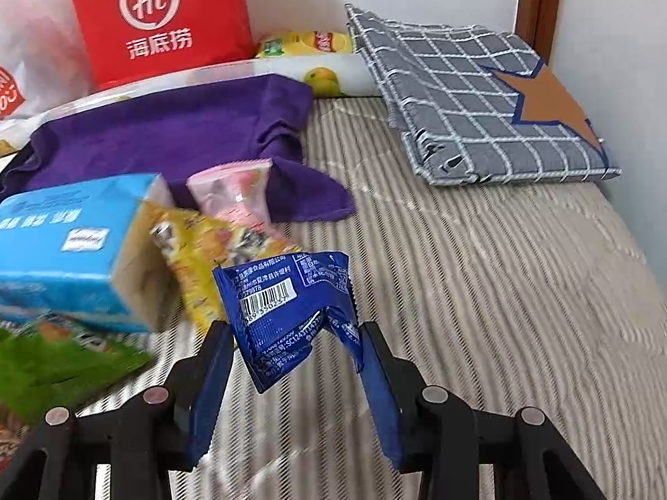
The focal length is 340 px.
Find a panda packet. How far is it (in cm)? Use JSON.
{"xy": [195, 241], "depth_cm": 15.9}
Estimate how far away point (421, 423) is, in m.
0.071
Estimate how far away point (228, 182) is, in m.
0.205
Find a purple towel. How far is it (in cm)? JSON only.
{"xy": [183, 131], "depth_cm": 33.7}
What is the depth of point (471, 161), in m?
0.235
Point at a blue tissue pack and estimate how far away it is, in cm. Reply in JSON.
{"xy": [72, 249], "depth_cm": 14.9}
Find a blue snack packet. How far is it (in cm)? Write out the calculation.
Pixel: (279, 302)
Endpoints: (233, 331), (354, 308)
Size in the image = √((354 - 233)² + (331 - 308)²) = 123 px
True size ≈ 4.1 cm
Depth = focal length × true size / size in the image = 340 × 4.1 / 123 = 11.3 cm
